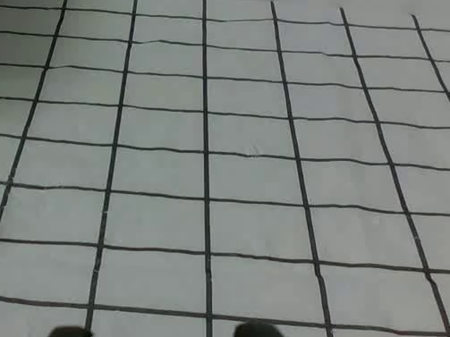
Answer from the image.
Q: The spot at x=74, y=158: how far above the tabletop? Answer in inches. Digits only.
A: 0.0
